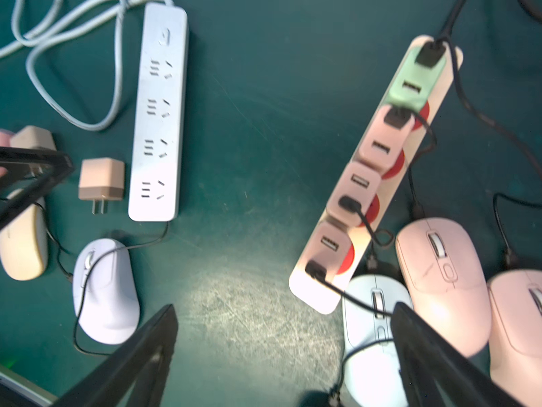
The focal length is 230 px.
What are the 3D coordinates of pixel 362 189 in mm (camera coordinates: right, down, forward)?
(66, -10, 160)

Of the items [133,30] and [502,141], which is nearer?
[502,141]

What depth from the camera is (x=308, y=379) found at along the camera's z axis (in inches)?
9.10

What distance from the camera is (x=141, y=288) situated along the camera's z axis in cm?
28.0

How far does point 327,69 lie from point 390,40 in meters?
0.07

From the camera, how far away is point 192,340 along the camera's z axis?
26.1cm

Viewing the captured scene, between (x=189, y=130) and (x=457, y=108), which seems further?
(x=189, y=130)

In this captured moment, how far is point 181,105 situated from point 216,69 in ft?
0.21

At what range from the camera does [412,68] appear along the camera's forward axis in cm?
15.7

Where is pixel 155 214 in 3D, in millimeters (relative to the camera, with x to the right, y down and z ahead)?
(-124, 11, 250)

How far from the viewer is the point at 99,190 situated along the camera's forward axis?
0.27 m

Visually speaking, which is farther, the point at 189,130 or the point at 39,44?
the point at 39,44

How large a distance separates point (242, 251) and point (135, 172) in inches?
5.57

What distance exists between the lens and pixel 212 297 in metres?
0.26

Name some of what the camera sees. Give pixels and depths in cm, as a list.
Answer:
- cream power strip [313,299]: 20.9 cm
- pale blue mouse [365,370]: 19.4 cm

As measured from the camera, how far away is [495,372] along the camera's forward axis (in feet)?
0.63

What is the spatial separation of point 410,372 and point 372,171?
0.11 m

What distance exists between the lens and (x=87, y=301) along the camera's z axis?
25.5 cm
